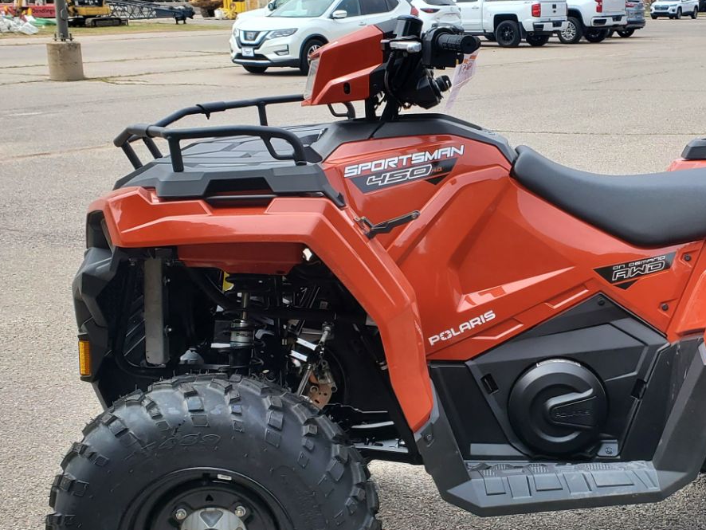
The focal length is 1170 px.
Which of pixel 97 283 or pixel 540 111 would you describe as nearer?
pixel 97 283

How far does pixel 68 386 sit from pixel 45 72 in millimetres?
19955

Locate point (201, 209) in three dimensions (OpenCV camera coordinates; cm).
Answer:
(-37, -14, 302)

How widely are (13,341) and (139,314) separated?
3.12m

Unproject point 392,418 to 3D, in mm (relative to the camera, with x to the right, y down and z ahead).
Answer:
(114, 438, 3332)

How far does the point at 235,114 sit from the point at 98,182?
353 cm

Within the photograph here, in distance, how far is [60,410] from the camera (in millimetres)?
5415

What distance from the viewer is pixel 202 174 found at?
305 centimetres

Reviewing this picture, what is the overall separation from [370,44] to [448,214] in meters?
0.49

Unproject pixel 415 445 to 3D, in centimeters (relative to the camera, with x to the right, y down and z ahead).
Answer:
(17, 49, 312)

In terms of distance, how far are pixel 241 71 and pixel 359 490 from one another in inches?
888

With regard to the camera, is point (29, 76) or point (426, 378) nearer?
point (426, 378)

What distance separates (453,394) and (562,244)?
519 mm

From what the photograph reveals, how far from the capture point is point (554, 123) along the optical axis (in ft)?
47.4

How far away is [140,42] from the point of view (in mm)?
36487

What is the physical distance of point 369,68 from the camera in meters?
3.09

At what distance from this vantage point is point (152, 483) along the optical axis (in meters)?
2.91

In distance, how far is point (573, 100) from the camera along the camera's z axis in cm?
1740

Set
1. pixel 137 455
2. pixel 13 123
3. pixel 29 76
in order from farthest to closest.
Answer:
pixel 29 76 > pixel 13 123 > pixel 137 455

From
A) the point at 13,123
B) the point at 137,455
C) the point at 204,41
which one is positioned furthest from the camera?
the point at 204,41

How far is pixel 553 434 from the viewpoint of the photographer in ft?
10.4

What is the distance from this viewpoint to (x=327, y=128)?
344 cm
